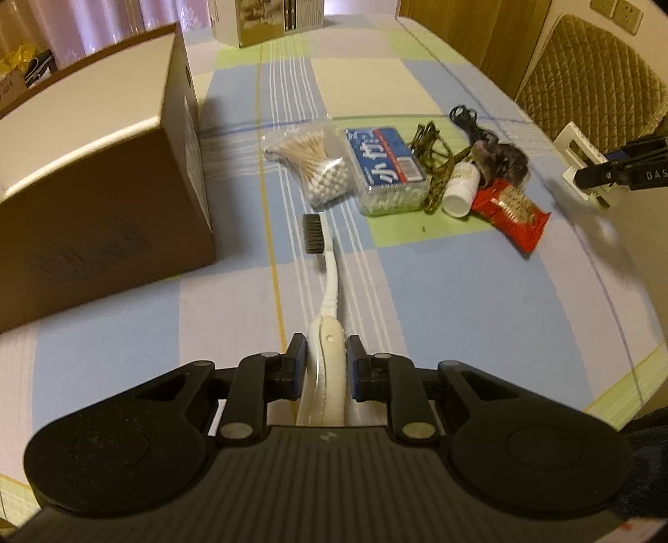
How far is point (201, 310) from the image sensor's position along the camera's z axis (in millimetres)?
198

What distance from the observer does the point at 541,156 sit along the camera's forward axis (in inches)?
12.34

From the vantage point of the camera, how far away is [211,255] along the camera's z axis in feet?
0.687

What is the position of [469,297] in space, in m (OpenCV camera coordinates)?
(0.103, 0.023, 0.212)

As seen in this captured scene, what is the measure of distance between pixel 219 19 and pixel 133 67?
373 mm

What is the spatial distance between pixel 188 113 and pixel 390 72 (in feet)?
1.038

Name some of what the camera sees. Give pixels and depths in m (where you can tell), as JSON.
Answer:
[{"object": "white bottle", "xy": [461, 190], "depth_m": 0.232}, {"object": "table", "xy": [459, 293], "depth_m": 0.213}, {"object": "red snack packet", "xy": [512, 211], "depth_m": 0.224}, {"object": "brown cardboard box", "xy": [92, 176], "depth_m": 0.117}, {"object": "cotton swab bag", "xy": [313, 161], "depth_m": 0.242}, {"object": "quilted chair", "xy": [593, 71]}]

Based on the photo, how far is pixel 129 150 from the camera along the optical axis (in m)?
0.118

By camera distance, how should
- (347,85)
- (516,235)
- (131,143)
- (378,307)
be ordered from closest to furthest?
1. (131,143)
2. (378,307)
3. (516,235)
4. (347,85)

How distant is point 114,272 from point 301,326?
137 mm

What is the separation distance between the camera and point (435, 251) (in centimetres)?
23.1

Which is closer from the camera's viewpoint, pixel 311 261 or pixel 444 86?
pixel 311 261

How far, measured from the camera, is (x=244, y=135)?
0.973 feet

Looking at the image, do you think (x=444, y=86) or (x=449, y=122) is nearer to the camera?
(x=449, y=122)

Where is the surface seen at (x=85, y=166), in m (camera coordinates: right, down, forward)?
(-0.118, -0.049, 0.111)

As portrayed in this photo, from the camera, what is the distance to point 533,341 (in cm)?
19.4

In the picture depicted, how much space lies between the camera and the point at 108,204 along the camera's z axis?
13.6cm

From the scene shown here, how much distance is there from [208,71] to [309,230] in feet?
1.226
